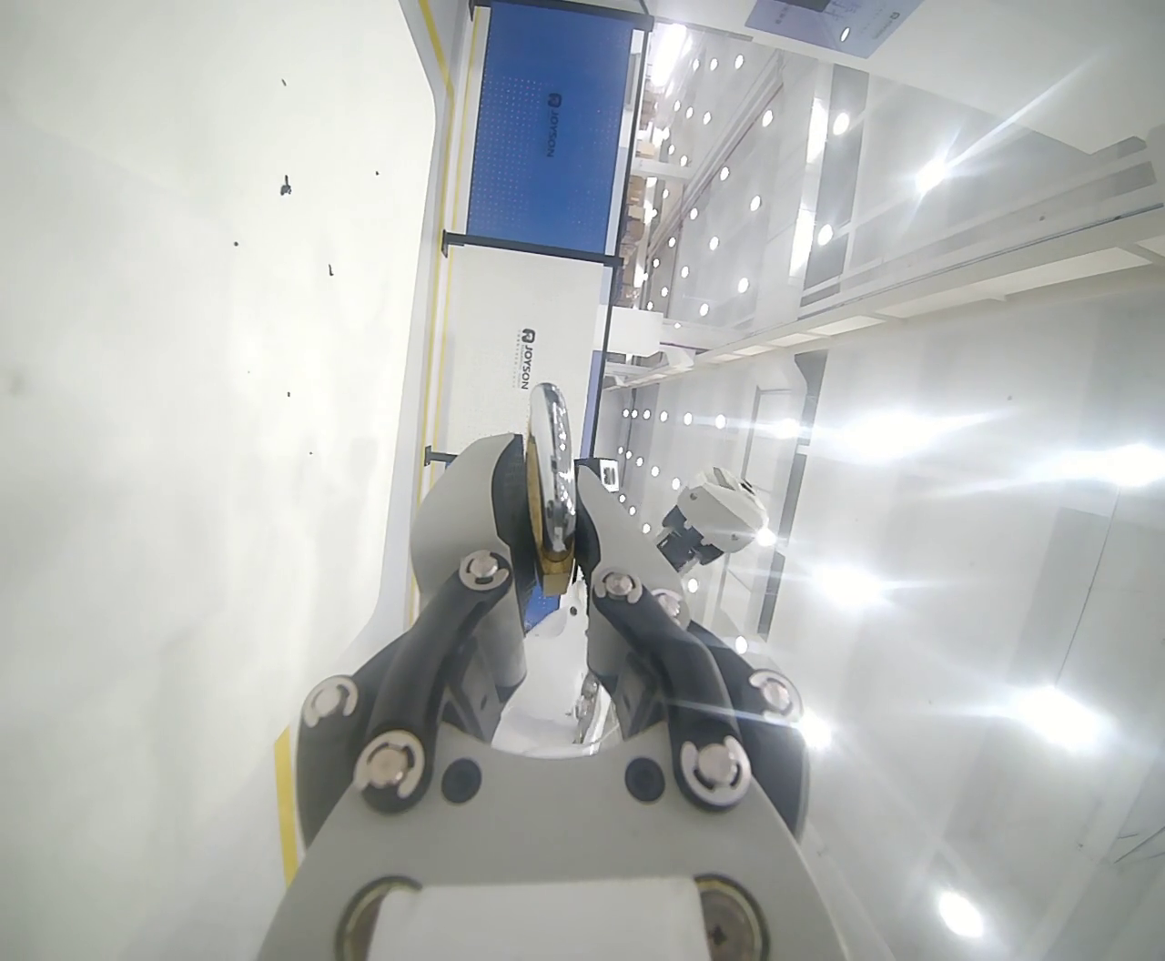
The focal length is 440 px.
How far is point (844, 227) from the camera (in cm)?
406.4
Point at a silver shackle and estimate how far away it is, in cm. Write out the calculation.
Pixel: (551, 434)
Edge pixels: (545, 382), (557, 596)
Apparent span = √((557 - 545)² + (596 - 382)²) = 214 px
Real span ≈ 5.7 cm
Distance = focal length · real span / apparent span = 440 · 5.7 / 214 = 11.7 cm
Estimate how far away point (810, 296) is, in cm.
445.3
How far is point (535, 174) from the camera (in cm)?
265.5
